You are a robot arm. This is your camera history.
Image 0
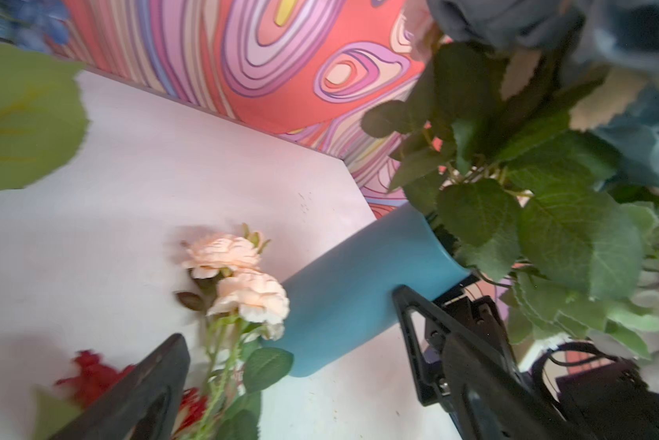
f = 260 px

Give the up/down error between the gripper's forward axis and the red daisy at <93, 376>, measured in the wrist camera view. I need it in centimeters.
A correction of 6.8 centimeters down.
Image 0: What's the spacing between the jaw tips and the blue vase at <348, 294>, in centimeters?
15.3 centimeters from the fingertips.
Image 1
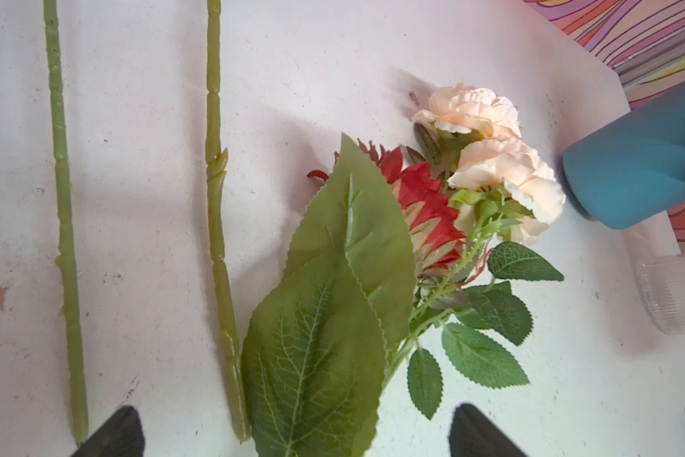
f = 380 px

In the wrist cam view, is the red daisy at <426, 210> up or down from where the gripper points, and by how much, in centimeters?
1.1 centimeters up relative to the gripper axis.
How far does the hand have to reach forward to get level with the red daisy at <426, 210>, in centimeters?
9.5 centimeters or so.
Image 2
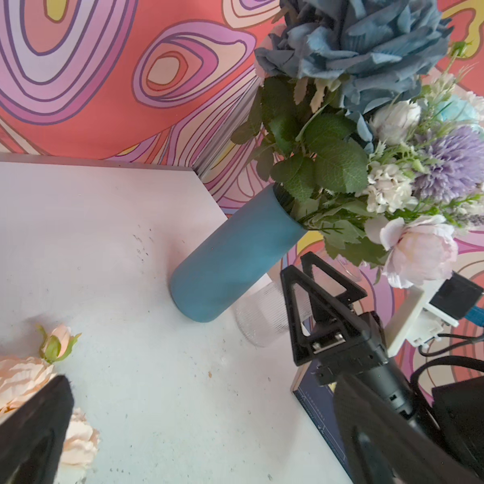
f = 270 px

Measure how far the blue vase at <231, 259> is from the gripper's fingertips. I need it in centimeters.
My estimate: 26.0 centimeters.
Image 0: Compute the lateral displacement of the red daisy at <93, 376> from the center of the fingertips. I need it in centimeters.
Maybe 12.9 centimeters to the left.
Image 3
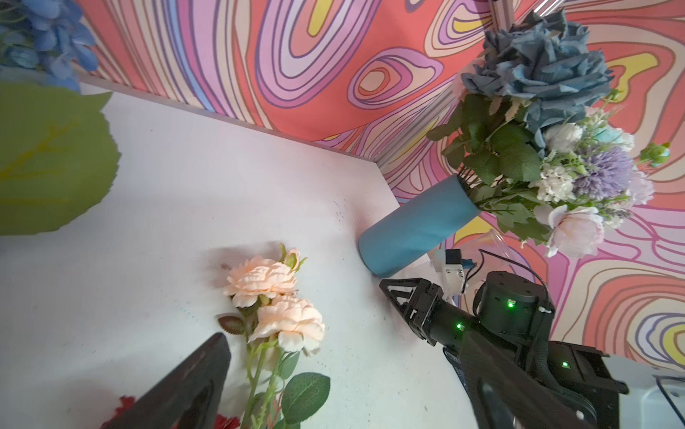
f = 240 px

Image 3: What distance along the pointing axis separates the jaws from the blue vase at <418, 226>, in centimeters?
Estimated 27.8 centimeters.
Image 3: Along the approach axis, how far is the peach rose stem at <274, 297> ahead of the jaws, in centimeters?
Approximately 11.8 centimeters.
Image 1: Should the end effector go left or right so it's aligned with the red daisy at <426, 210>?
I'm going with right.
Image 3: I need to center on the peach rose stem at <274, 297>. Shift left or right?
My answer: left.
